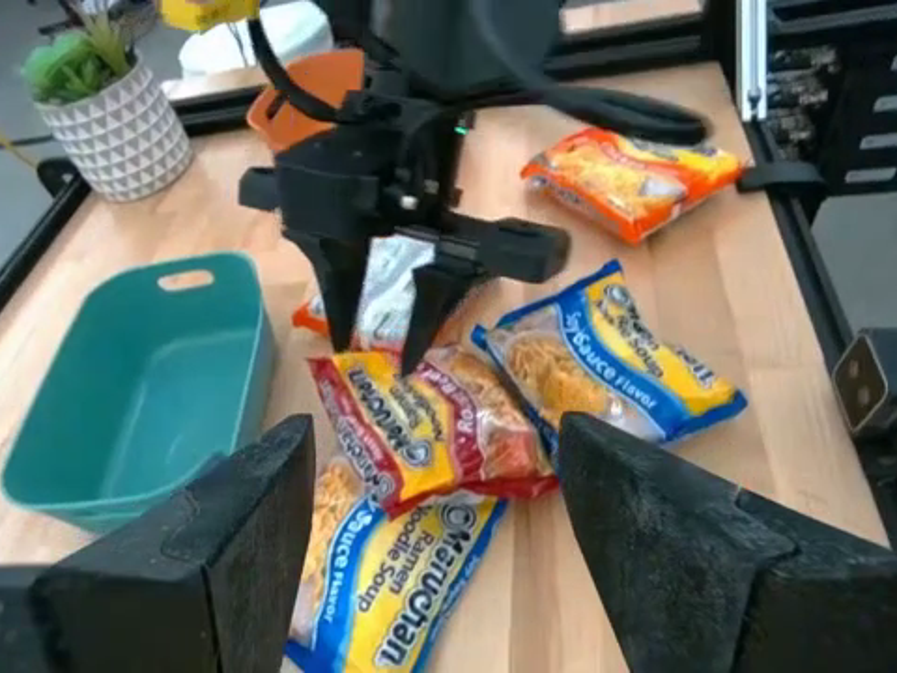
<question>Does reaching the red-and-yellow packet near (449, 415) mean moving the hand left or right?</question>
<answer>right</answer>
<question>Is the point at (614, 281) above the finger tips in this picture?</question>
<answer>yes</answer>
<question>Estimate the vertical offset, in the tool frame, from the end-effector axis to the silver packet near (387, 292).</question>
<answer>down: 7 cm</answer>
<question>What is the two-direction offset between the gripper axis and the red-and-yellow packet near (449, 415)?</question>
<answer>right: 3 cm / down: 10 cm</answer>
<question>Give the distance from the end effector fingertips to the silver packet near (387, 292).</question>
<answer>36 cm</answer>
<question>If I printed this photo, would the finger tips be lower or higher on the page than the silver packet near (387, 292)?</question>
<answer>lower</answer>
